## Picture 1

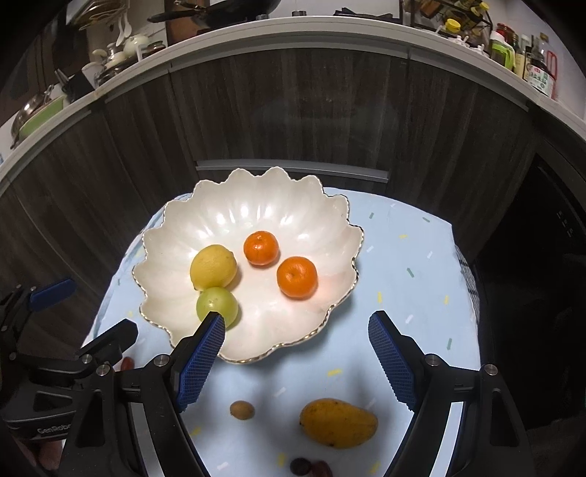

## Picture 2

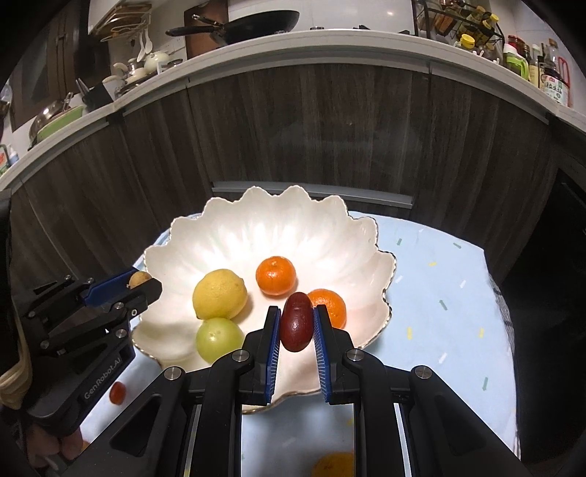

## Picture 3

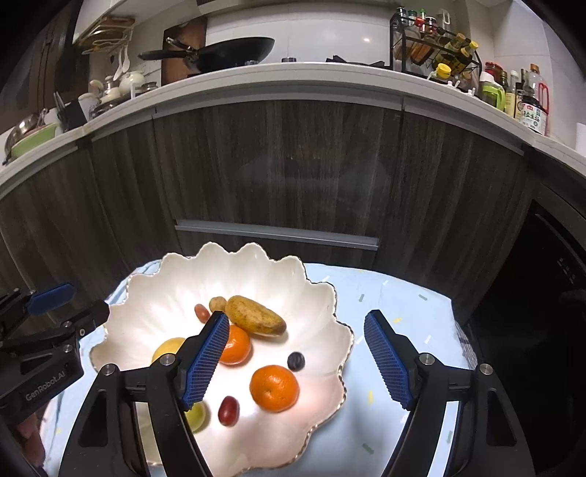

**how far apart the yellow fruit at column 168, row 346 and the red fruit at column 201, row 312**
9 cm

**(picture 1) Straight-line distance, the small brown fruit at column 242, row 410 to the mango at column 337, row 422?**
9 cm

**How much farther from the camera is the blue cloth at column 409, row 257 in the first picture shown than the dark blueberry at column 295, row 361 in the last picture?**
8 cm

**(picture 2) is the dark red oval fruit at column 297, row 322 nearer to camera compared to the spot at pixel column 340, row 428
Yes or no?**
yes

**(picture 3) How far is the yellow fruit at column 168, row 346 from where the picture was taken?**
18 cm

